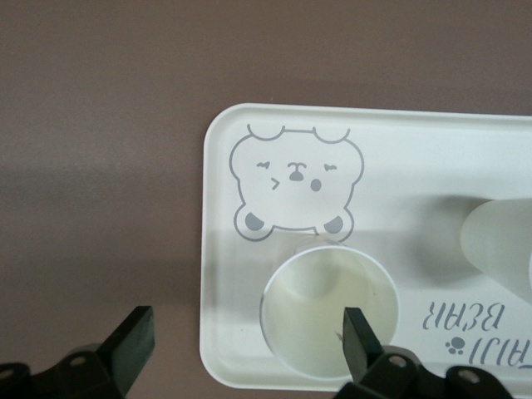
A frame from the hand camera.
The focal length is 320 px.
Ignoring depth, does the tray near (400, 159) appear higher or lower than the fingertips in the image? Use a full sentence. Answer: In the image, the tray near (400, 159) appears higher than the fingertips.
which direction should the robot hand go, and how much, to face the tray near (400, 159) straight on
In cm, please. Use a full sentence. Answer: To face the tray near (400, 159) head-on, the hand should translate 11.2 cm right and 8.8 cm up.
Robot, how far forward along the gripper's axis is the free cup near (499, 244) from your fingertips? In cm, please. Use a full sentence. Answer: Ignoring sideways offset, the free cup near (499, 244) is ahead of the fingertips along the gripper's pointing direction by 4.1 cm.
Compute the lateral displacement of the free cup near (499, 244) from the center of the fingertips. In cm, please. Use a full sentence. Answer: To line the gripper up with the free cup near (499, 244), it needs to move 15.6 cm right.
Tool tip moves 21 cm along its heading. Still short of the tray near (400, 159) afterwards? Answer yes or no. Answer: No.
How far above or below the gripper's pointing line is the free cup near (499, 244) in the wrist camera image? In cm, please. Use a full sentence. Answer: Seen from the wrist camera, the free cup near (499, 244) sits off the gripper axis vertically, at 3.2 cm up.
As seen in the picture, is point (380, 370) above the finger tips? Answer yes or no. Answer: No.
